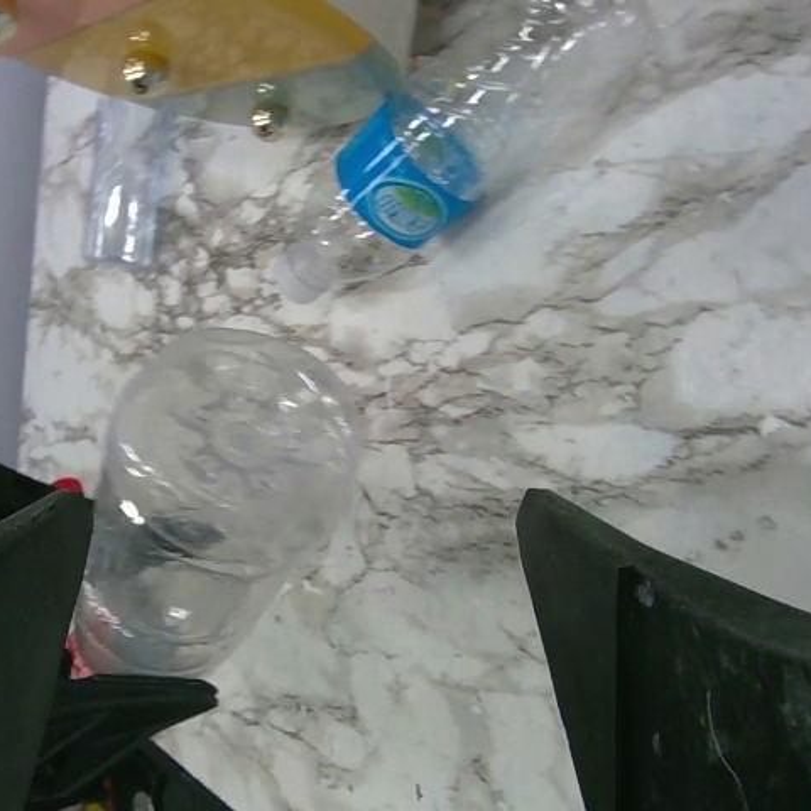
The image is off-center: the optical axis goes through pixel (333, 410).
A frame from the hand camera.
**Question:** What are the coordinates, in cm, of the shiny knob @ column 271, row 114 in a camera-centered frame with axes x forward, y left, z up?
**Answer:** (39.7, 3.4, 16.1)

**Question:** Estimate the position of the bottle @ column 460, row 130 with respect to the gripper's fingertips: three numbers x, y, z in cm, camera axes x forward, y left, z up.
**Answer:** (19.3, -6.6, 14.9)

